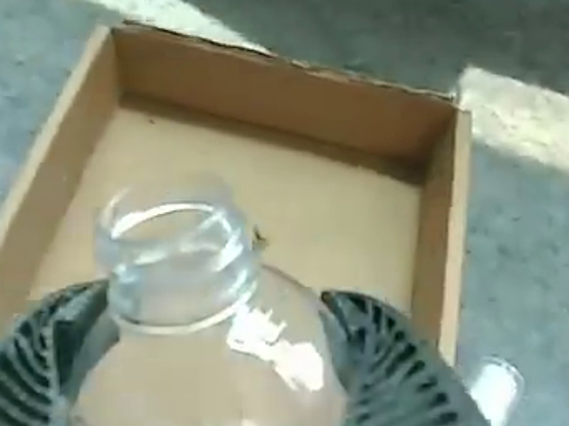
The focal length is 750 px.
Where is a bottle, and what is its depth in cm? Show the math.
Position in the image: (204, 420)
Endpoints: (77, 366), (339, 366)
Apparent size = 339 - 77 = 262 px
Real size: about 3.6 cm
Depth = focal length * real size / apparent size = 750 * 3.6 / 262 = 10.3 cm
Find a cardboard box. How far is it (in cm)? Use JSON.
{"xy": [345, 166], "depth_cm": 32.3}
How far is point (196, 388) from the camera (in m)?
0.098
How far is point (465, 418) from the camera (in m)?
0.087
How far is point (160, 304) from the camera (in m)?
0.101
